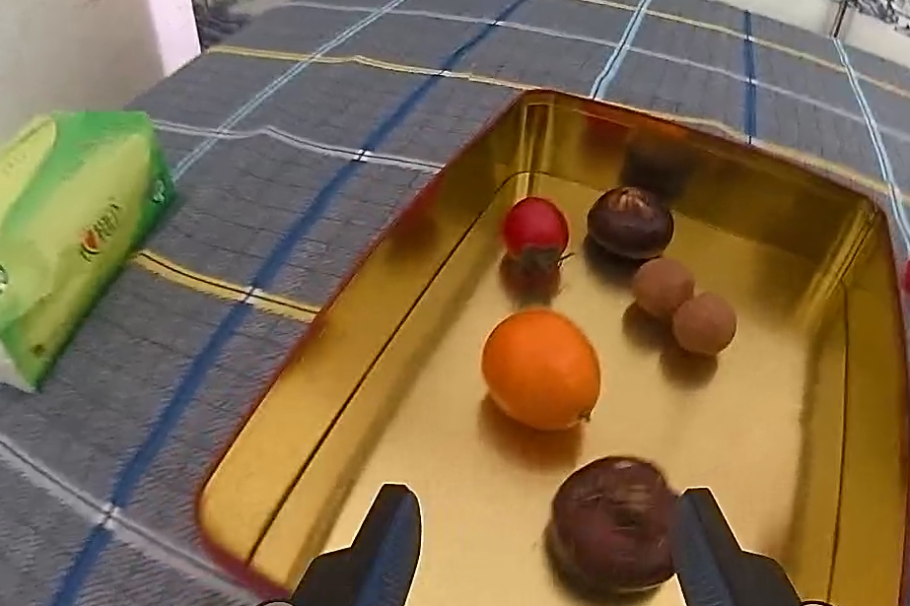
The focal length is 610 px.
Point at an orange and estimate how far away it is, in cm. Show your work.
Location: (537, 362)
Edges: (513, 314), (569, 426)
Apparent size = √((569 - 513)² + (426 - 314)²) = 125 px
Actual size ≈ 3.9 cm
Depth = focal length · actual size / apparent size = 610 · 3.9 / 125 = 19.0 cm
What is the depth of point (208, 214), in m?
0.261
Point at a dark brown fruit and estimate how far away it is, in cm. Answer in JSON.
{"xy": [608, 535], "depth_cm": 15.8}
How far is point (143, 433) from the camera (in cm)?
18.5
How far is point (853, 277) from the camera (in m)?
0.253
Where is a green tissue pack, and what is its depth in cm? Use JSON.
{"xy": [83, 188], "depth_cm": 19.8}
